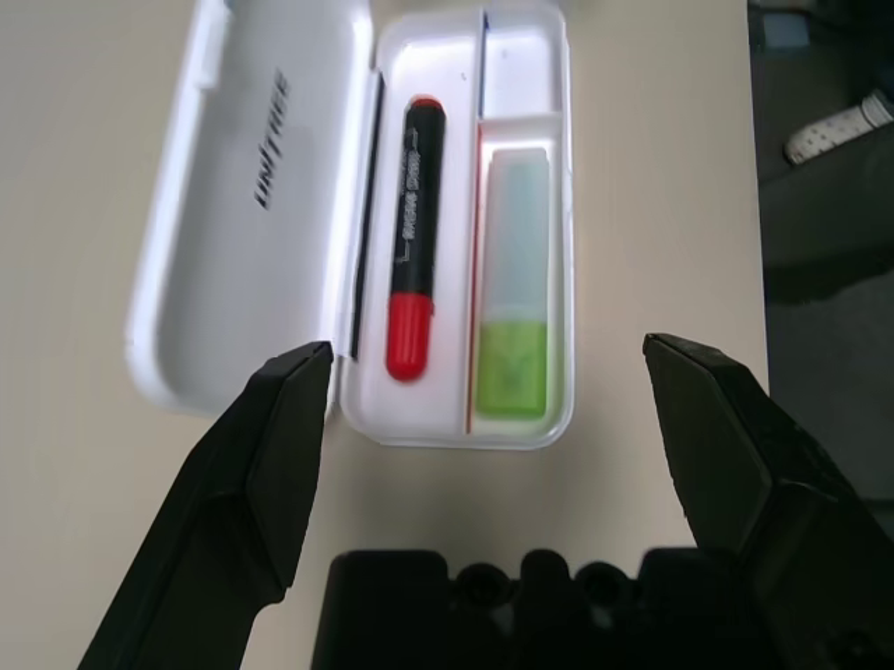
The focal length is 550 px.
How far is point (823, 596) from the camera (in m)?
0.07
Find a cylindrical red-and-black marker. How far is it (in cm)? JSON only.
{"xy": [411, 307], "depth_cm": 21.5}
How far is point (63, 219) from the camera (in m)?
0.27
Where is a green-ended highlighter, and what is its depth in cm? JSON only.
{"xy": [510, 387], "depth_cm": 20.8}
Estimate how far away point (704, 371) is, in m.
0.10
